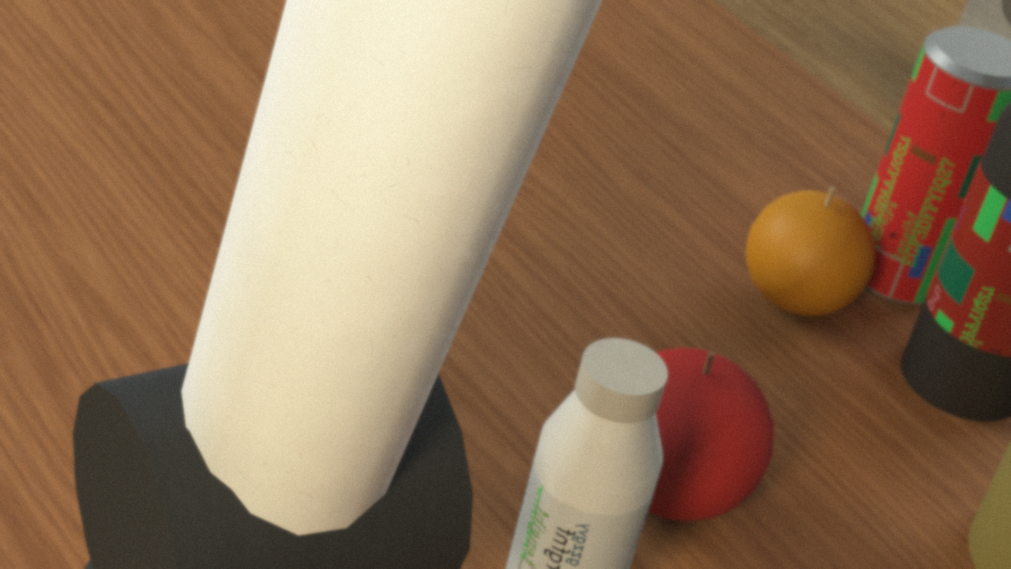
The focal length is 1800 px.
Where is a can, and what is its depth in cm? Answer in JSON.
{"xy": [933, 156], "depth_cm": 84.8}
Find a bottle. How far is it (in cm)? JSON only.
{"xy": [595, 465], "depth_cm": 62.4}
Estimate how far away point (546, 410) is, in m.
0.787
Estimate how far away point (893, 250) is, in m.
0.882
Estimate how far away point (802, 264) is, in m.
0.842
